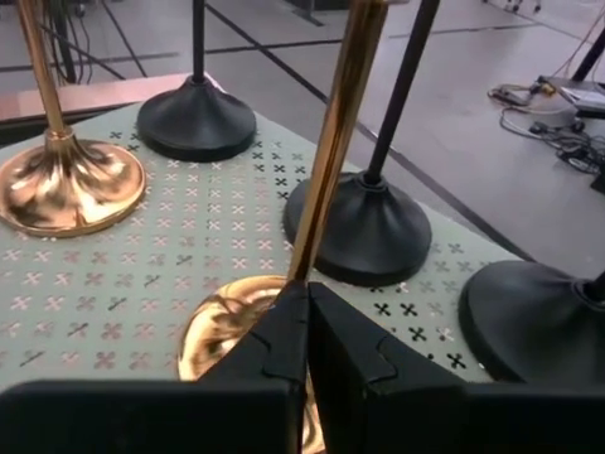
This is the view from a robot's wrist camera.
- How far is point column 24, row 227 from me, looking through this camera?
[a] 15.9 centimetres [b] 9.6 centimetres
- a
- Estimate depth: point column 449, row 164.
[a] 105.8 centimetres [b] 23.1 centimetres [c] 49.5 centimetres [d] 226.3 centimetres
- d
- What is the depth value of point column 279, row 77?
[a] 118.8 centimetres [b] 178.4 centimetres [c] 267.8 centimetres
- c
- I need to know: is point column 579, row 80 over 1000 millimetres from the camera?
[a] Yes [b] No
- a
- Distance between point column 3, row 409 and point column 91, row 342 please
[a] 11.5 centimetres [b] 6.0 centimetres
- a
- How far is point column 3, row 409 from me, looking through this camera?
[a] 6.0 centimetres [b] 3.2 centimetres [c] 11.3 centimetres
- b
